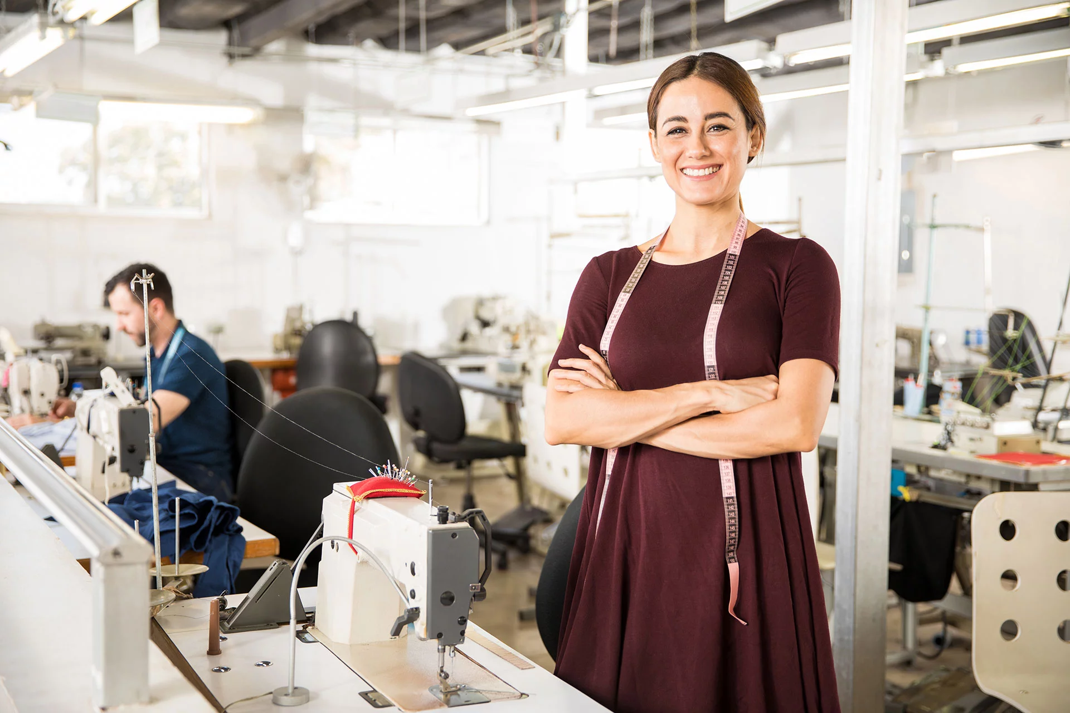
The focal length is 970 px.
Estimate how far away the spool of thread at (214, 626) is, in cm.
139.1
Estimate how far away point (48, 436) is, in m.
2.998
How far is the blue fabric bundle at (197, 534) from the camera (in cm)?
199.9
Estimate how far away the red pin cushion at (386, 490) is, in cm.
143.6
